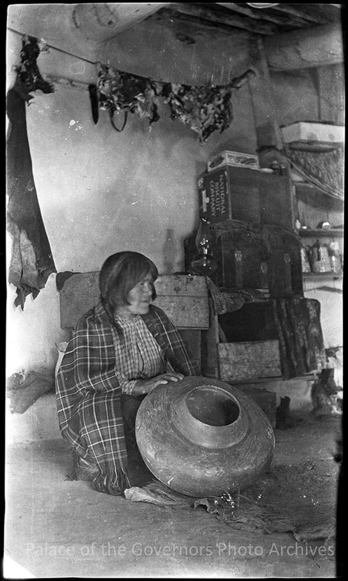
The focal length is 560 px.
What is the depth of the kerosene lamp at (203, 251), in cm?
355.7
